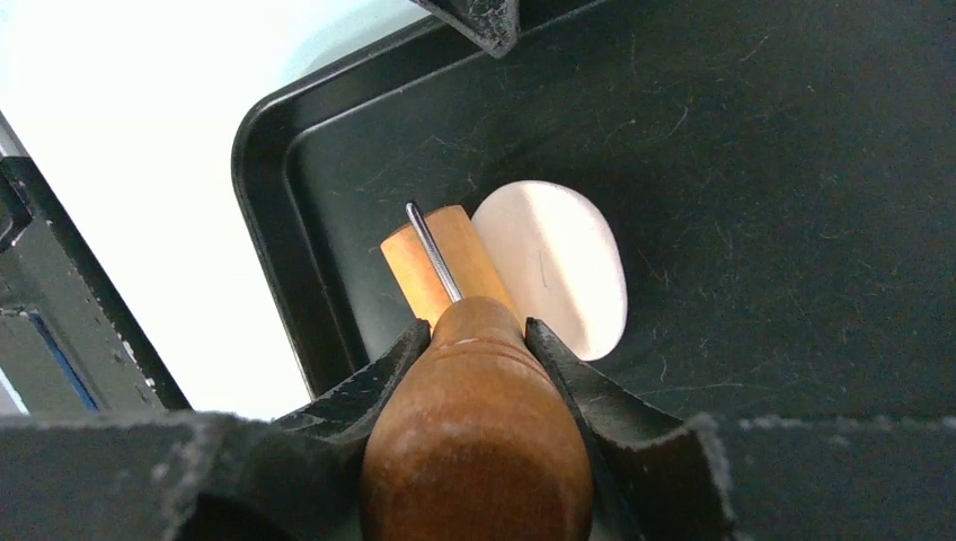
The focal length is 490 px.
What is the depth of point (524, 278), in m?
0.220
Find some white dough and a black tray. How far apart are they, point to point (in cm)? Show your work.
White dough: at (546, 236), depth ≈ 21.5 cm
Black tray: at (742, 121), depth ≈ 19.5 cm
Difference across the image ≈ 9.0 cm
Depth difference = 21.5 − 19.5 = 2.0 cm
Straight-line distance = √(difference across the image² + depth difference²) = √(9.0² + 2.0²) = 9.2 cm
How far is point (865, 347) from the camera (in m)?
0.198
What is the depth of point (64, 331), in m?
0.330
